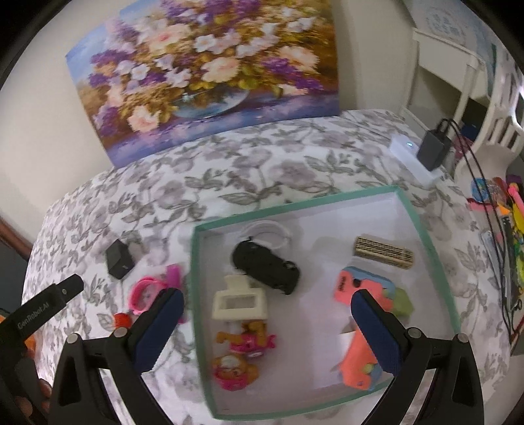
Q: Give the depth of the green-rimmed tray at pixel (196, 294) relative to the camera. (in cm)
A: About 21.0 centimeters.
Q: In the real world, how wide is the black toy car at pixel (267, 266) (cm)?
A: Approximately 3.4 centimeters.
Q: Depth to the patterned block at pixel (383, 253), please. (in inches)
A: The patterned block at pixel (383, 253) sits about 8.2 inches away.
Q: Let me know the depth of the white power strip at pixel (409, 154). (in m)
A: 0.275 meters.
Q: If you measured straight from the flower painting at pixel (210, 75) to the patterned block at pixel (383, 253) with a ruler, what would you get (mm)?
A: Best guess: 430 millimeters.
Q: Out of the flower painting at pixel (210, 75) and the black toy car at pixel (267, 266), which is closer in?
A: The black toy car is the nearer one.
